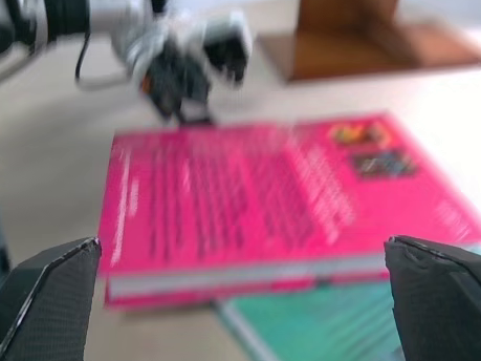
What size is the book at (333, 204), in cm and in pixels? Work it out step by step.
Real size ≈ 26.3 cm
Endpoints: (101, 222), (461, 195)
Apparent size = √((461 − 101)² + (222 − 195)²) = 361 px
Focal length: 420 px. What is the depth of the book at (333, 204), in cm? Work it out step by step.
Depth = focal length × real size / apparent size = 420 × 26.3 / 361 = 30.6 cm
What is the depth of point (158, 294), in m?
0.266
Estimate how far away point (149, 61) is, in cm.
39.3
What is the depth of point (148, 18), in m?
0.410
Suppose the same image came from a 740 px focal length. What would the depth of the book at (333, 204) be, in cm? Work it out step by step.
Depth = focal length × real size / apparent size = 740 × 26.3 / 361 = 53.9 cm
